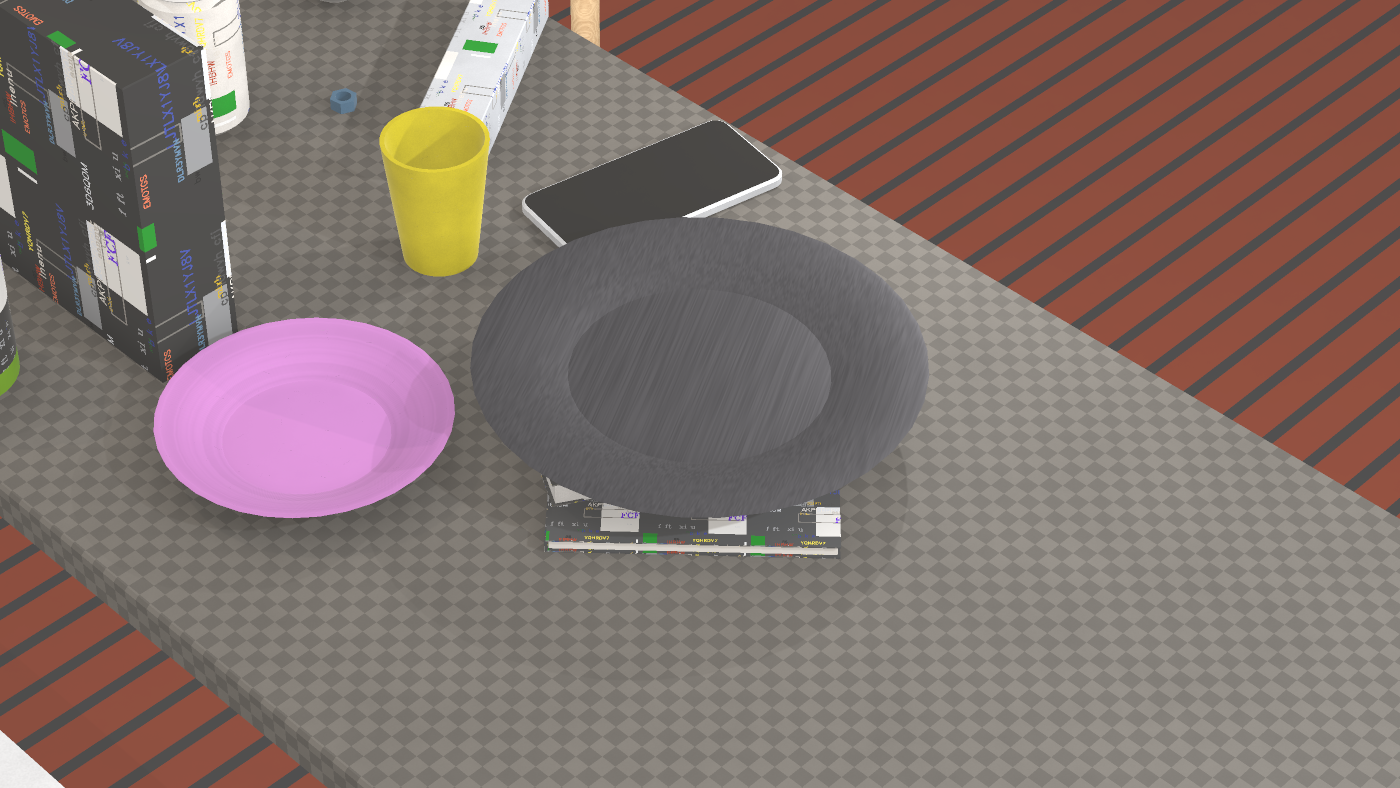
- Is it the box @ (488, 59) or the spot at (1313, 604) that's closer to the camera?
- the spot at (1313, 604)
- closer to camera: the nut @ (343, 101) or the spot at (59, 0)?
- the spot at (59, 0)
- What's the camera's distance to the plate @ (304, 417) in feet? A rough figure will do. Don't use digits.
- six feet
- depth check: the spot at (626, 79) vs the spot at (188, 449), which is farther
- the spot at (626, 79)
- Can you tell how far the spot at (364, 282) is from the camera in feet? A rough figure will do. Don't use digits.
- six feet
- What's the z-distance of the cup @ (437, 186) from the camera in feet? A rough figure will do. Don't use digits.
- six feet
- What's the depth to the spot at (1125, 729) in feet? A rough figure will do. Don't use digits.
- five feet
